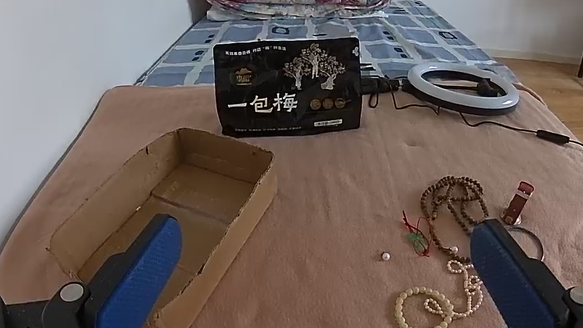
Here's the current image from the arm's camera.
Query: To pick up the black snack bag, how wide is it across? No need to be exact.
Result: approx. 15 centimetres
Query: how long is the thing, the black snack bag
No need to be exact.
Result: approx. 23 centimetres
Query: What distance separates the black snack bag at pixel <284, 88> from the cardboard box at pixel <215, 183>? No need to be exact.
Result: approx. 19 centimetres
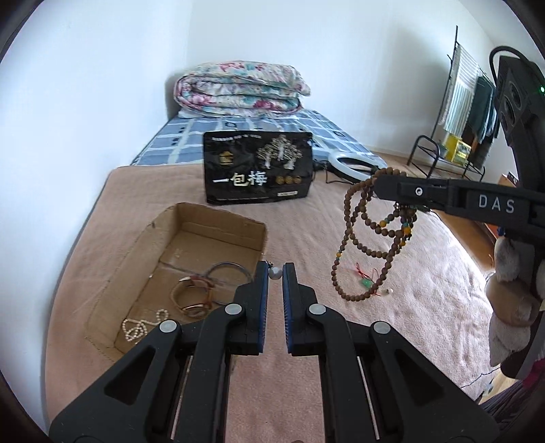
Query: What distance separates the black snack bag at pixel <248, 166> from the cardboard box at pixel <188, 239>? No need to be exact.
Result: approx. 19 centimetres
